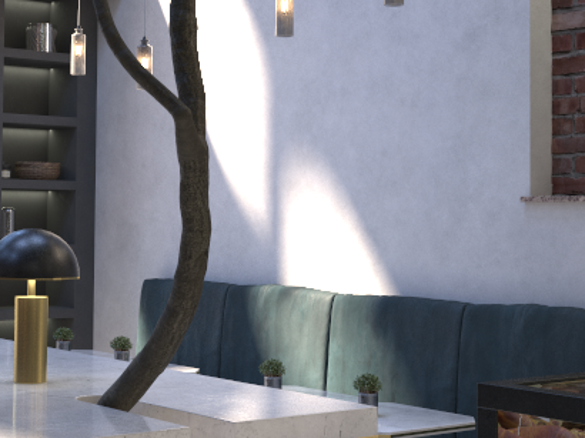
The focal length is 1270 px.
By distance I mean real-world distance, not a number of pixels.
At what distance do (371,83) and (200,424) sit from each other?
373 centimetres

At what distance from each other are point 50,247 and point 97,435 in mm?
866

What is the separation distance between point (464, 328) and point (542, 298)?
0.37 m

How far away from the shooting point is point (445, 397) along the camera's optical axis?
18.9 ft

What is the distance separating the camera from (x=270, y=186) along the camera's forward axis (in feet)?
23.1

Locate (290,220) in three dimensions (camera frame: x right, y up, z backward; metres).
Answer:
(-0.01, -0.01, -6.91)

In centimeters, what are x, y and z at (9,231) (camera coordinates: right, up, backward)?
(-185, -8, -818)

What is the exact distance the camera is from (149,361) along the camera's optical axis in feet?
9.65

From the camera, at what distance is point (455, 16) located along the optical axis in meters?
5.98

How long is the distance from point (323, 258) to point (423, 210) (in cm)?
77

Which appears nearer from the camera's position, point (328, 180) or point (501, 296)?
point (501, 296)

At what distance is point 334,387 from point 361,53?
5.55 feet

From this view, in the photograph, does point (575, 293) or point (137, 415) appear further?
point (575, 293)

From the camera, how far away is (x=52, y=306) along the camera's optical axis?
8.61 metres

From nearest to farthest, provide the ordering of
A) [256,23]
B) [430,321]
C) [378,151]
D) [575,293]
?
1. [575,293]
2. [430,321]
3. [378,151]
4. [256,23]

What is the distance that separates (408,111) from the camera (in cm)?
621

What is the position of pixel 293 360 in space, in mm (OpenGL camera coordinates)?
(0, -726, -6573)

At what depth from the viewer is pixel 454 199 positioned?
19.6 ft

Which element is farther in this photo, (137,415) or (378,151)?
(378,151)

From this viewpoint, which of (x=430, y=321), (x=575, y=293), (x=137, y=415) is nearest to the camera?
(x=137, y=415)

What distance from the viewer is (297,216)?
6859 millimetres

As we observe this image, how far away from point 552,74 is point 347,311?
1.53 metres

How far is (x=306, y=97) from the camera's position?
6812 mm
